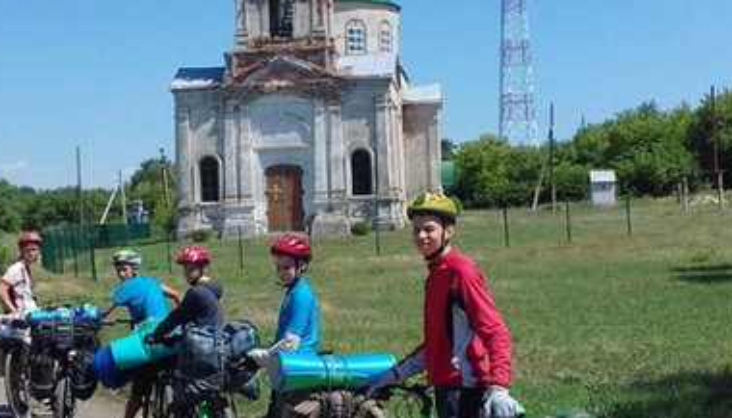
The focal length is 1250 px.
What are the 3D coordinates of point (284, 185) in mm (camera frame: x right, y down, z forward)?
(-3630, -1025, 55343)

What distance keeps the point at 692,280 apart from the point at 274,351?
17841 mm

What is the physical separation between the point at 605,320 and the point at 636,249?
16949mm

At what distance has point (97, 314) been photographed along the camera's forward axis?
1115cm

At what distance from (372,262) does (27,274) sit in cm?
2369

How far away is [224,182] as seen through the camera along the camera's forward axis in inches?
2159

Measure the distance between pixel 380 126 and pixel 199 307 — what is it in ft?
150

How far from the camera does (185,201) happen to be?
181ft

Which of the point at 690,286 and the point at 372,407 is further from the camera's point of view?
the point at 690,286

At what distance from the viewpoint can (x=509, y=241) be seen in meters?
41.5

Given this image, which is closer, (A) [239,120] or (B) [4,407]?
(B) [4,407]

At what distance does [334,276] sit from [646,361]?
61.3ft

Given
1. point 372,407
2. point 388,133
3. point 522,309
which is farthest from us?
point 388,133

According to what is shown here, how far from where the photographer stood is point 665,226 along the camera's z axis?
4539 cm

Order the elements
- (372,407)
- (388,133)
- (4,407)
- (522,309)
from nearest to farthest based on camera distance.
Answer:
(372,407) < (4,407) < (522,309) < (388,133)

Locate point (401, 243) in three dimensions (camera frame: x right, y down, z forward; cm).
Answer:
(129, 126, 4581)

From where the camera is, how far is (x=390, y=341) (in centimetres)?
1610

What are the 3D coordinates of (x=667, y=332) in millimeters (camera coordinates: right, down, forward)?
(3782, 1547, 16039)

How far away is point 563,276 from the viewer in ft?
89.5

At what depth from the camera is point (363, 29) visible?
65211mm

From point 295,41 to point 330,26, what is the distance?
1.84 meters

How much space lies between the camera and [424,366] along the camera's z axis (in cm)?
603

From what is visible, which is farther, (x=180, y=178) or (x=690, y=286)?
(x=180, y=178)
